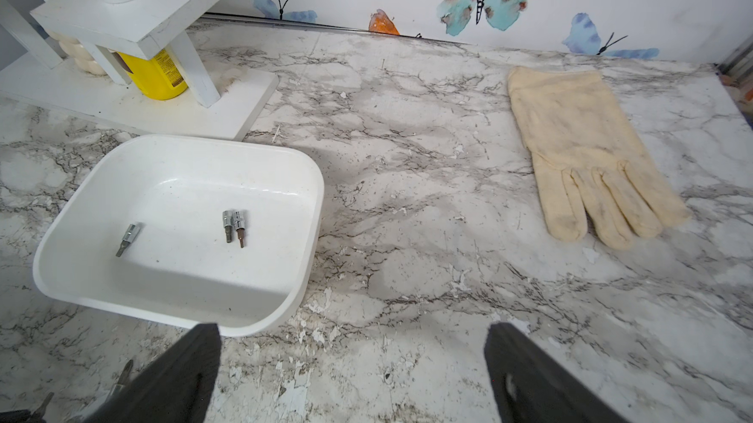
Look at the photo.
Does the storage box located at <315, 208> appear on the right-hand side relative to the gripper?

No

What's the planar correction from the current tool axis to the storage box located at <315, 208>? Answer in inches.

1.1 left and 1.9 down

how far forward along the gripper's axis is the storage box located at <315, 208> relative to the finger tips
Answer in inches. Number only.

6.1

